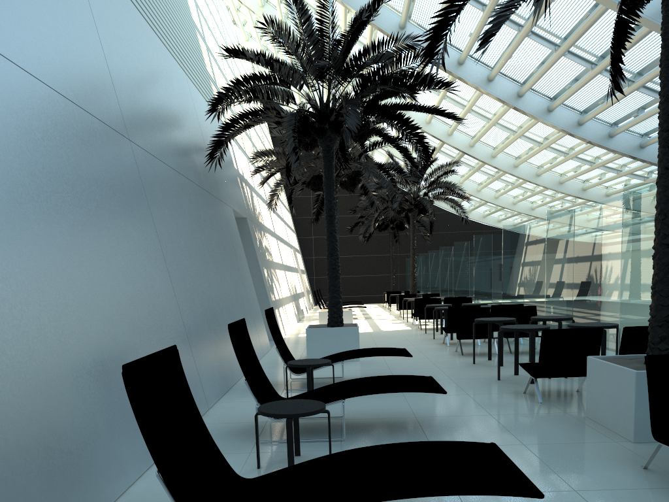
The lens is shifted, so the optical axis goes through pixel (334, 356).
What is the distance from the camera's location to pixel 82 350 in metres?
4.18

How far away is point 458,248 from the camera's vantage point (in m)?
18.8

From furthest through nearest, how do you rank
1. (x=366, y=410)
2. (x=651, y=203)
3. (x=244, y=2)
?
(x=244, y=2), (x=651, y=203), (x=366, y=410)

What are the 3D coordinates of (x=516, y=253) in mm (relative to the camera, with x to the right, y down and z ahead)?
(4216, -2403, 13198)

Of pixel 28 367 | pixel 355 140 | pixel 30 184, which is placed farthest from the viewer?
pixel 355 140

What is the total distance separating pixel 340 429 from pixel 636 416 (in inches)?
108

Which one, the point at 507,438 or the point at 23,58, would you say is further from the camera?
the point at 507,438

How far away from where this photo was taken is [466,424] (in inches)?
232

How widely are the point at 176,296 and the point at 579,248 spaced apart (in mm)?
7186

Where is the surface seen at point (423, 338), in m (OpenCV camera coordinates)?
(2.21, -0.45, 14.23)

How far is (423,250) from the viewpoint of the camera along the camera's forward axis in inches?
1387

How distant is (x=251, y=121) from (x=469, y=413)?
6.84 metres

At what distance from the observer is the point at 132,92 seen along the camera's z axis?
7.21m

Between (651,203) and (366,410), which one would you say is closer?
(366,410)

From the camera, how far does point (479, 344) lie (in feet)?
41.0

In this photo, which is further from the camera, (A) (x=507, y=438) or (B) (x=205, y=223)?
(B) (x=205, y=223)

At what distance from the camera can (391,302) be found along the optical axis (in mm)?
27613

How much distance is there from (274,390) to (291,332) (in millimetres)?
11196

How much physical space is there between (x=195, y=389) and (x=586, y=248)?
717cm

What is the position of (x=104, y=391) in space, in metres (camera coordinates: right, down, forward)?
(-1.76, 0.27, 4.36)

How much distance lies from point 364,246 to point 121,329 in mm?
31205

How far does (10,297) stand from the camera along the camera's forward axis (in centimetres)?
345

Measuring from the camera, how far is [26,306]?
3.59 m
